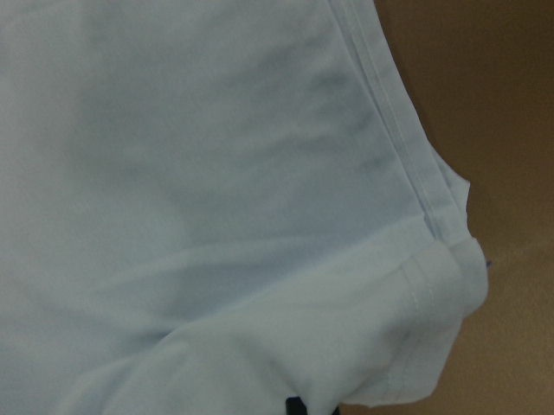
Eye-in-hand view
Q: Judging from the image, how far is pixel [512, 60] from pixel [217, 401]?
[a] 0.552 m
[b] 0.371 m
[c] 0.249 m
[d] 0.167 m
A: c
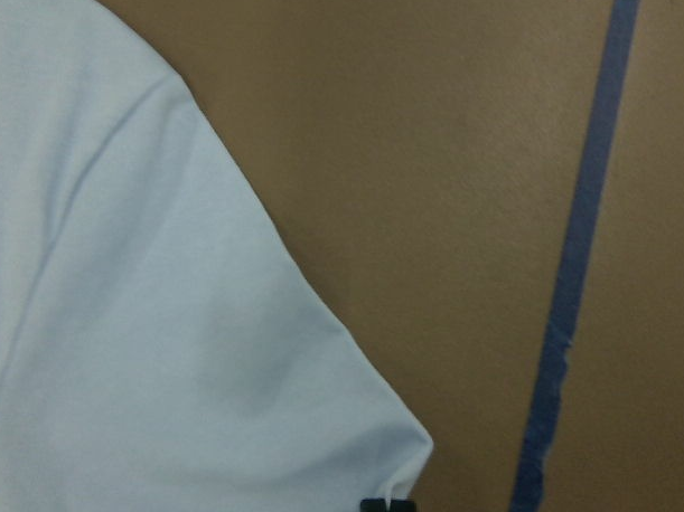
Q: Judging from the image, how far is pixel [465, 192] from pixel [151, 474]?
[a] 0.156 m
[b] 0.104 m
A: a
